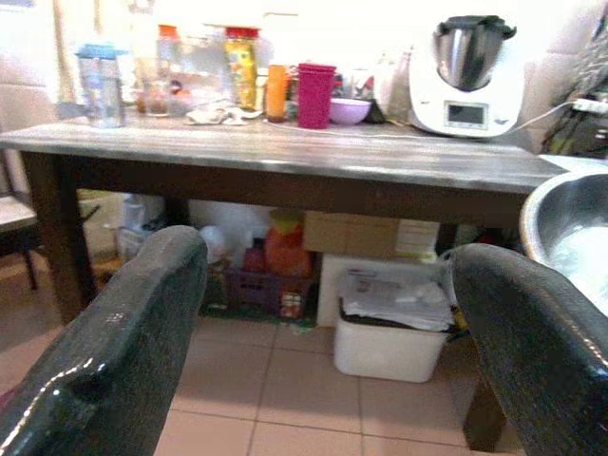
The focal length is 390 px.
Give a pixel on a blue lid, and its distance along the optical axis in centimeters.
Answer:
[98, 50], 77.6 centimeters

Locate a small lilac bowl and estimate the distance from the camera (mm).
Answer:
(349, 110), 1062 mm

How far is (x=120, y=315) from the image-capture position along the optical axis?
0.063 meters

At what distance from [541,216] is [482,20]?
0.903m

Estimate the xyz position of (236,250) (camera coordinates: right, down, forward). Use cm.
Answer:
(-24.4, 8.1, 129.4)

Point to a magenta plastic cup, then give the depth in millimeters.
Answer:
[315, 94], 952 millimeters

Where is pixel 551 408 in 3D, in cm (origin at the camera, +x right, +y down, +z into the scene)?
(4.1, 3.1, 6.6)

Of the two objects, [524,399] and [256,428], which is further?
[256,428]

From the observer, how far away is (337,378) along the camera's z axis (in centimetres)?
109.5

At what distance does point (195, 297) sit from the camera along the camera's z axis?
0.307 feet

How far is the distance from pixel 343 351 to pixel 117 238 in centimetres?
73.3

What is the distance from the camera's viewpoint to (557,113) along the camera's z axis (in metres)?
1.138

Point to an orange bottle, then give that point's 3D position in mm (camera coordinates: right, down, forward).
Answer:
(275, 92), at (-86, -348, 1004)

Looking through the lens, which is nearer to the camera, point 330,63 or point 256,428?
point 256,428

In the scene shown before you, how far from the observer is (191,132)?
831 mm

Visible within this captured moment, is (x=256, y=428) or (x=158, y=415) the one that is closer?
(x=158, y=415)

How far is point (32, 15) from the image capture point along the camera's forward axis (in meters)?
1.143

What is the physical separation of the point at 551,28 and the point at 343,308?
982 millimetres

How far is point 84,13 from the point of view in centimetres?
111.4

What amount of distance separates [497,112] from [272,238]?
73.3 cm

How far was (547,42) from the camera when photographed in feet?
3.630
